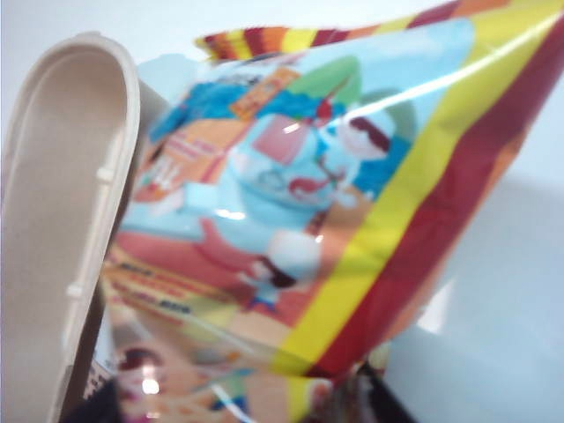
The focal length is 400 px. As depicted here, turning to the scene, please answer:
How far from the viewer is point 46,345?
223 mm

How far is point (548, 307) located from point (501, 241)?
20mm

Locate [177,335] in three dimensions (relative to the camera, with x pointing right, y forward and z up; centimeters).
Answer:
(-2.2, 8.0, -2.5)

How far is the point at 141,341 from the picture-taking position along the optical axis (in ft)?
0.260

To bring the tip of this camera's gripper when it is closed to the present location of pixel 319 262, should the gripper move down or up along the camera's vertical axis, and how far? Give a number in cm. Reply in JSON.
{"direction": "up", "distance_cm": 2.7}

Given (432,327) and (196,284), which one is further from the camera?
(432,327)

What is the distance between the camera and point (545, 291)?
0.347 ft

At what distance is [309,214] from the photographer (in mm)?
79

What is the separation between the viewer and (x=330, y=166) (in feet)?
0.253

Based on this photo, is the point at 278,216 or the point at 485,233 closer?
the point at 278,216

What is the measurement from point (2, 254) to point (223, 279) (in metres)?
0.182

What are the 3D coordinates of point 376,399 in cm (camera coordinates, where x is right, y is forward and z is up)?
(1.8, 8.1, -3.8)

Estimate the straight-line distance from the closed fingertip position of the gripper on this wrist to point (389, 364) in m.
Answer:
0.054

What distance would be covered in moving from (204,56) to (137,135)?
0.284ft

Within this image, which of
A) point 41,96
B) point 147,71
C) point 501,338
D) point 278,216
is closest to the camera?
point 278,216

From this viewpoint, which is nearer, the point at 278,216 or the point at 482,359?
the point at 278,216

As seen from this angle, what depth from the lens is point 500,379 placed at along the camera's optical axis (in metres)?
0.109

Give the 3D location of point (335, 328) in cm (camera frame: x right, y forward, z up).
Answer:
(1.0, 8.4, -2.5)

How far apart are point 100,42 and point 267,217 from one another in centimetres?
13.8

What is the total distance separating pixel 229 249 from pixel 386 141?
37mm

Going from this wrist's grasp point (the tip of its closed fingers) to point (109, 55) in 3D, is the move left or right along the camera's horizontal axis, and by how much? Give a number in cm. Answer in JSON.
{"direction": "left", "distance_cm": 6.4}

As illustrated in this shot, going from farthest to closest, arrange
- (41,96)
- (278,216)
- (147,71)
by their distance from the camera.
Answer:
(147,71)
(41,96)
(278,216)

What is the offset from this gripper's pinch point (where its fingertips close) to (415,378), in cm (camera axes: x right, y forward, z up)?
(4.8, 2.7, -1.4)

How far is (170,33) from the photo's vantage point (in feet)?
0.745

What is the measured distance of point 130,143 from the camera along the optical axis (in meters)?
0.141

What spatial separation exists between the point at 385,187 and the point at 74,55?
176 mm

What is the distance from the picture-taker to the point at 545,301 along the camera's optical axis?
105mm
